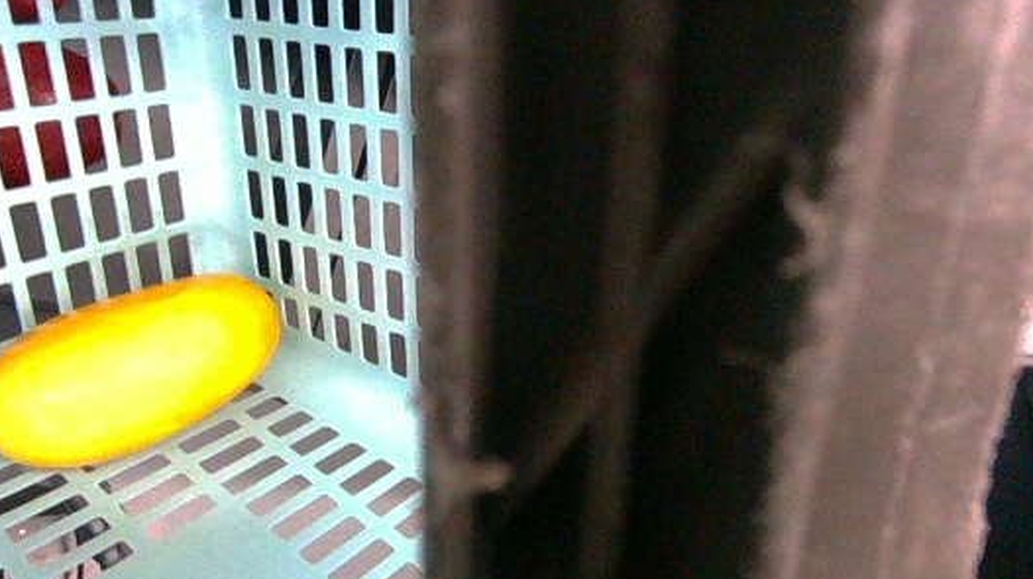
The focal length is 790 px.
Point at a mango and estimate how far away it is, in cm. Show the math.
Location: (122, 371)
Opposite edges: (96, 302), (152, 442)
Size in pixels = √((152 − 96)² + (442 − 302)²) = 151 px
Actual size ≈ 5.8 cm
Depth = focal length × actual size / size in pixels = 790 × 5.8 / 151 = 30.3 cm
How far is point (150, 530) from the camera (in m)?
0.25
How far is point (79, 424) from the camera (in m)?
0.27
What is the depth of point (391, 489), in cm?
28.1
